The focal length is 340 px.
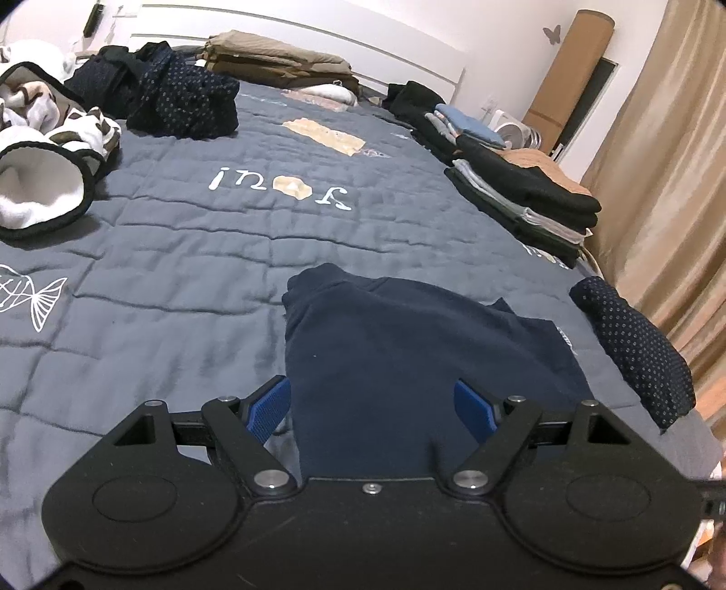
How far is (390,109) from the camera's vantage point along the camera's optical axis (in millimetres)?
1405

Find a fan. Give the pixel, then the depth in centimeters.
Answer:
(517, 132), 154.4 centimeters

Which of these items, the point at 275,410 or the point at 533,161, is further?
the point at 533,161

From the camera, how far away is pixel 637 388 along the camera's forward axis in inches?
15.21

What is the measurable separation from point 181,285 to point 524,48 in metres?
2.165

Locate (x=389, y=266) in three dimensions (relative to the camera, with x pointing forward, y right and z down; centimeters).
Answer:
(38.4, 1.8, -3.8)

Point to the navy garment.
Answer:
[408, 344]

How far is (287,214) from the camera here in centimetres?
37.7

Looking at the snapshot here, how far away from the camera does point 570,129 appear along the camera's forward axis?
1.488m

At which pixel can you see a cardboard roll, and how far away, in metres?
(571, 68), 1.325 metres

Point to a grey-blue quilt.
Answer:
(181, 272)

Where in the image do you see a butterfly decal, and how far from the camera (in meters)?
[553,33], 1.387 meters

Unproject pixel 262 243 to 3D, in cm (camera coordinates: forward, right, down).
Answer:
(31.8, -10.8, -5.5)

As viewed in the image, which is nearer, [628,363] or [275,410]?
[275,410]

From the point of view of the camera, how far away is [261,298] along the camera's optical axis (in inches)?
10.37

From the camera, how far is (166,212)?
292 millimetres

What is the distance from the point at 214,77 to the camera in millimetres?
447

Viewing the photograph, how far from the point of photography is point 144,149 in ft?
1.213

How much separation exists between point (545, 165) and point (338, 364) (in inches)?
64.25

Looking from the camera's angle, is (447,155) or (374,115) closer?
(447,155)

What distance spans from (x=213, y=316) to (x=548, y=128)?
197.3 cm

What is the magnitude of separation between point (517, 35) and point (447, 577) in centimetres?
221.5
